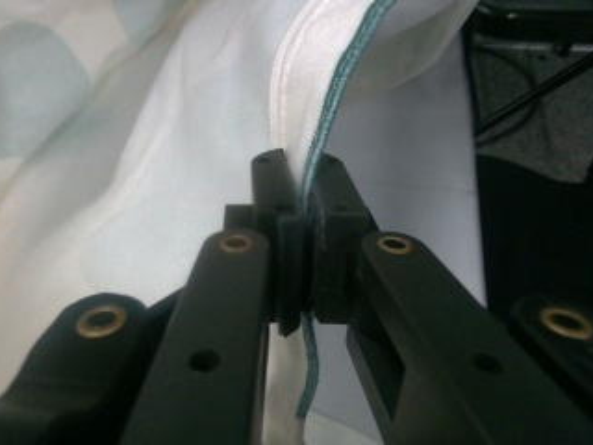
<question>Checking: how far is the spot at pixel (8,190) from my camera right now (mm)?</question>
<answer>Approximately 226 millimetres.</answer>
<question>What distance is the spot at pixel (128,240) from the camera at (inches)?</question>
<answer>The depth is 7.8 inches.</answer>
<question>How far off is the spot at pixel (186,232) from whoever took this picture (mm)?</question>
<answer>The camera is 200 millimetres from the spot at pixel (186,232).</answer>
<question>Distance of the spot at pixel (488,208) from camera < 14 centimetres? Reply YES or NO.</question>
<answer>NO</answer>
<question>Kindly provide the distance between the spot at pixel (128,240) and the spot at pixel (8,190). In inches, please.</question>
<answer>roughly 3.7 inches</answer>
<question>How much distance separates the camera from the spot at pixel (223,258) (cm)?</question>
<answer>The depth is 7.4 centimetres.</answer>
